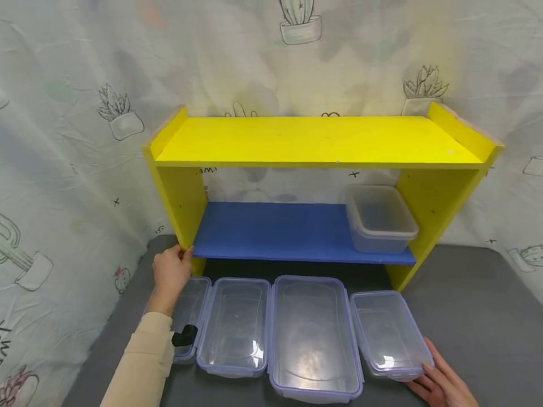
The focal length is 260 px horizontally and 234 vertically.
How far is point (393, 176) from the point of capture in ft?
2.160

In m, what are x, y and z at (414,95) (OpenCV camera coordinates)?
(0.278, -0.234, 0.530)

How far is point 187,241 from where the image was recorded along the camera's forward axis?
58.4 centimetres

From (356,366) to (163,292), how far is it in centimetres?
36.9

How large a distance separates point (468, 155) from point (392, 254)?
0.265m

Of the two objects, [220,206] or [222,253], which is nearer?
[222,253]

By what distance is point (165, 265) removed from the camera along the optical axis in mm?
503

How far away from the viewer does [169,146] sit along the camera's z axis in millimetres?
445

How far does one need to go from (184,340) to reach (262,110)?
517 millimetres

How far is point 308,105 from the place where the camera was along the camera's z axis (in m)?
0.539

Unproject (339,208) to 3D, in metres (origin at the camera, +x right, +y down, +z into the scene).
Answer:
(0.181, 0.016, 0.713)

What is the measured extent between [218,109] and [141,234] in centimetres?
46.2

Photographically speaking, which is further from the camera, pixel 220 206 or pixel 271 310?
pixel 220 206

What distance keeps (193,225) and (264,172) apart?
227mm

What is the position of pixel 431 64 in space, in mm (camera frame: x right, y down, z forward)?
(283, -273, 483)

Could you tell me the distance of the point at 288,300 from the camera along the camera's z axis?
56.0 cm

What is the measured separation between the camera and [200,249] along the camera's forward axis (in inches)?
23.09

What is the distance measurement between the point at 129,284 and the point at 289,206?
48.1 centimetres

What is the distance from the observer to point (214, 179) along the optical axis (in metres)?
0.689

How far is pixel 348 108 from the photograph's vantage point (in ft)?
1.777
